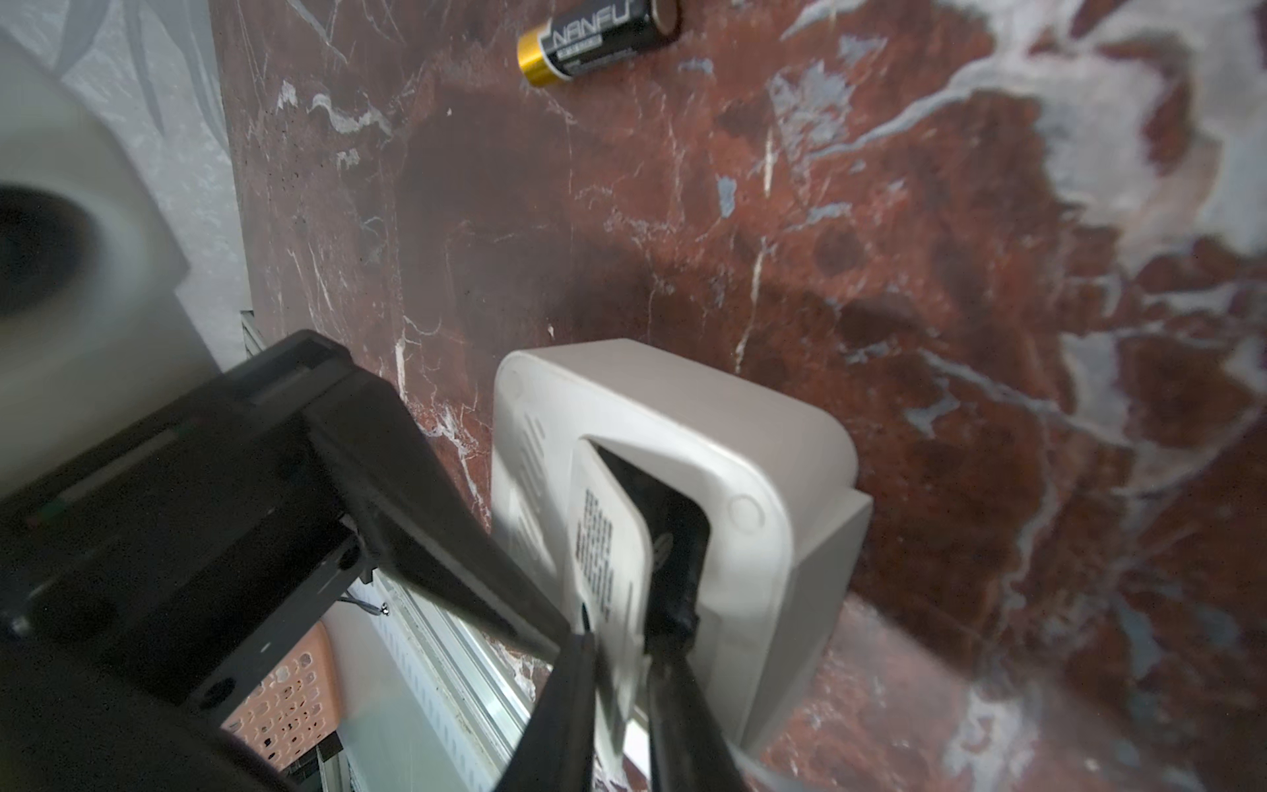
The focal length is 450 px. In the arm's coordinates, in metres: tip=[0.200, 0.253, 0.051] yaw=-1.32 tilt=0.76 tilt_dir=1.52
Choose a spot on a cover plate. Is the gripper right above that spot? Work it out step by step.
Cover plate: at (608, 548)
Going straight down, the gripper lands at: (729, 557)
Offset right in the image ~ -0.001 m
Offset up in the image ~ 0.024 m
Image right, in the arm's axes = (cos(yaw), sin(yaw)) = (cos(-1.32), sin(-1.32)) = (0.248, -0.969)
Image up, in the arm's axes = (-sin(yaw), cos(yaw)) = (0.969, 0.248)
Move = offset right * image right + offset up * image up = -0.001 * (0.248, -0.969) + 0.024 * (0.969, 0.248) = (0.023, 0.007) m
New position = tip + move = (0.200, 0.253) + (0.023, 0.007) = (0.223, 0.260) m
Length of the move = sqrt(0.023**2 + 0.007**2) = 0.024 m
Lined up (within 0.02 m)? 0.024 >= 0.02, so no
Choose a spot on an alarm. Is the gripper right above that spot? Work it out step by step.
Alarm: at (685, 424)
Going straight down, the gripper lands at: (729, 557)
Offset right in the image ~ 0.008 m, after correcting for the viewing angle (in raw pixels, the point is left of the landing spot)
Offset up in the image ~ 0.047 m
Image right, in the arm's axes = (cos(yaw), sin(yaw)) = (cos(-1.32), sin(-1.32)) = (0.248, -0.969)
Image up, in the arm's axes = (-sin(yaw), cos(yaw)) = (0.969, 0.248)
Move = offset right * image right + offset up * image up = 0.008 * (0.248, -0.969) + 0.047 * (0.969, 0.248) = (0.048, 0.004) m
New position = tip + move = (0.200, 0.253) + (0.048, 0.004) = (0.248, 0.257) m
Length of the move = sqrt(0.048**2 + 0.004**2) = 0.048 m
Lined up (within 0.02 m)? 0.048 >= 0.02, so no
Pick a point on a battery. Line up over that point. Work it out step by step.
Battery: at (596, 40)
Going straight down, the gripper lands at: (729, 557)
Offset right in the image ~ -0.039 m
Offset up in the image ~ 0.126 m
Image right, in the arm's axes = (cos(yaw), sin(yaw)) = (cos(-1.32), sin(-1.32)) = (0.248, -0.969)
Image up, in the arm's axes = (-sin(yaw), cos(yaw)) = (0.969, 0.248)
Move = offset right * image right + offset up * image up = -0.039 * (0.248, -0.969) + 0.126 * (0.969, 0.248) = (0.112, 0.069) m
New position = tip + move = (0.200, 0.253) + (0.112, 0.069) = (0.312, 0.322) m
Length of the move = sqrt(0.112**2 + 0.069**2) = 0.132 m
Lined up to begin with (within 0.02 m)? 0.132 >= 0.02, so no
